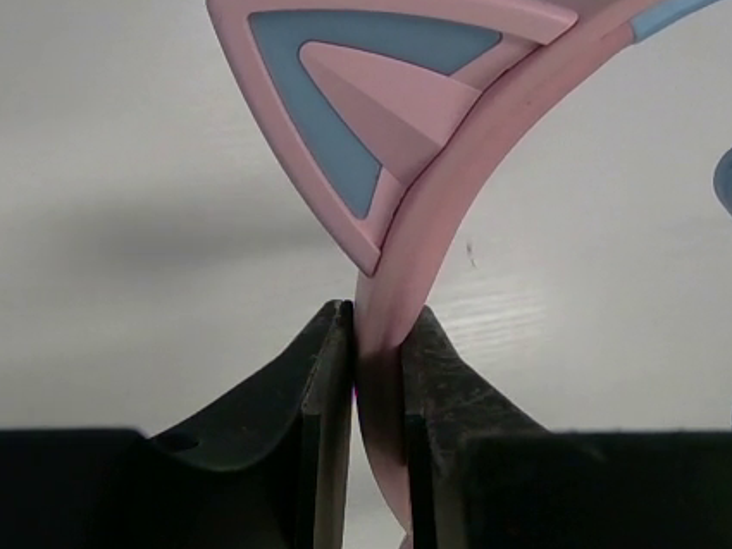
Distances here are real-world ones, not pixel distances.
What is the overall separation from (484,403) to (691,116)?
325 mm

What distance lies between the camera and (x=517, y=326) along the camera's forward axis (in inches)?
13.68

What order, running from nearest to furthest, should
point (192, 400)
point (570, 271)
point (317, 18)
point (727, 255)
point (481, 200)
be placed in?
1. point (317, 18)
2. point (192, 400)
3. point (481, 200)
4. point (570, 271)
5. point (727, 255)

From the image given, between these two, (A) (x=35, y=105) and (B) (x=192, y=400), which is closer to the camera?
(A) (x=35, y=105)

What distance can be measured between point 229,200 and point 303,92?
180mm

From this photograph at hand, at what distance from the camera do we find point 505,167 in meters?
0.324

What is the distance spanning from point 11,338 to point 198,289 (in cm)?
7.3

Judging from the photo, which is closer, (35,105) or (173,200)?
(35,105)

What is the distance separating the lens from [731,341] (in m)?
0.400

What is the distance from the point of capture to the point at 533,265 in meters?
0.342

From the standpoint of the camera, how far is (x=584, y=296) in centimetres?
35.7

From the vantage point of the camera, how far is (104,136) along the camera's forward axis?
10.41 inches

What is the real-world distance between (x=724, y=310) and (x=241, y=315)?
284 millimetres

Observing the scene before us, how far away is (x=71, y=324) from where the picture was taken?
0.911 feet

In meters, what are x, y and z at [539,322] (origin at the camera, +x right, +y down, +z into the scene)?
(0.092, 0.025, 0.351)

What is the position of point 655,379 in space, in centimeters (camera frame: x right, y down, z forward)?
(16.9, 6.1, 38.7)

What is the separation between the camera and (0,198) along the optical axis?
25.8 cm

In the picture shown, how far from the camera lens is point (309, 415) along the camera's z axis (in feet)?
0.286

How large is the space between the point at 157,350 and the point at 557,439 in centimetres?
27.6

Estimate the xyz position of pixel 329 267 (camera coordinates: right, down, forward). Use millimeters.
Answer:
(-16, -3, 307)

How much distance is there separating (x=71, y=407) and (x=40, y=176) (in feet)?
0.312

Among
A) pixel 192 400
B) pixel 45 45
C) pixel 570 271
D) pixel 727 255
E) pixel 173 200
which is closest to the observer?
pixel 45 45
